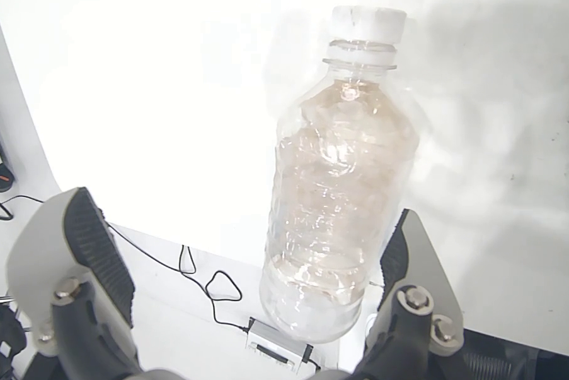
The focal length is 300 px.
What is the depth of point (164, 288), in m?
1.489
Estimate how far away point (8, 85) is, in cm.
129.5
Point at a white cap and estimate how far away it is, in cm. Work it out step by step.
Position in the image: (351, 22)
Edge pixels: (332, 21), (404, 27)
Size in the image = sqrt((404 - 332)^2 + (27 - 21)^2) = 72 px
True size ≈ 3.5 cm
Distance = focal length * true size / size in the image = 300 * 3.5 / 72 = 14.6 cm
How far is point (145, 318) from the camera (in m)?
1.717
